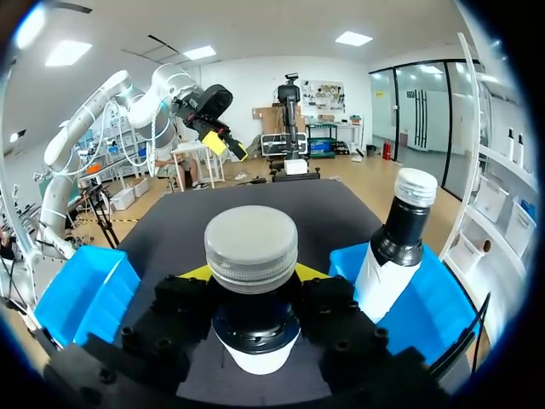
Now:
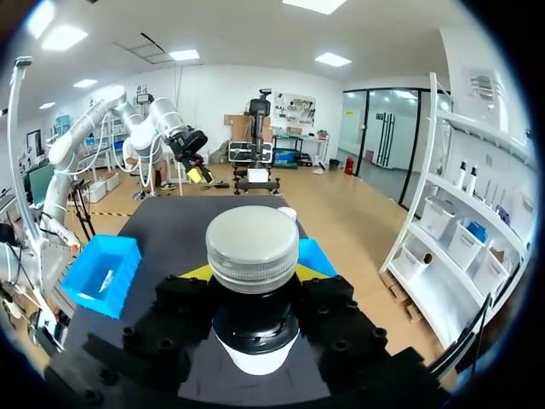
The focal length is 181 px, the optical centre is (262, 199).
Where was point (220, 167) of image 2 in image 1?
[254, 162]
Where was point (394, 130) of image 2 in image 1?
[428, 108]
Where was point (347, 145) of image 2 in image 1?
[382, 129]
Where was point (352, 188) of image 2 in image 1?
[392, 174]
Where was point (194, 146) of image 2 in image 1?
[213, 108]
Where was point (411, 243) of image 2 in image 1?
[468, 228]
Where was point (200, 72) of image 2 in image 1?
[219, 69]
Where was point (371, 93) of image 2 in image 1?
[397, 71]
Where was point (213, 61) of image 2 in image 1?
[230, 56]
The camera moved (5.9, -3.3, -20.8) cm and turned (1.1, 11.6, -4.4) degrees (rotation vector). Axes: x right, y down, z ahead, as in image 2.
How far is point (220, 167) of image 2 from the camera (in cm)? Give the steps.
Match in image 1: (254, 162)
Lens distortion: small
Corrected for the turn = (254, 162) rotated by (-1.1, -11.6, 4.4) degrees = (219, 163)
Disparity in y = 163 − 167 = -4 px, too small to triangulate
Depth ≈ 380.8 cm
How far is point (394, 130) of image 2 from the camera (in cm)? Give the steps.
Match in image 1: (428, 108)
Lens distortion: too large to triangulate
Depth ≈ 271.1 cm
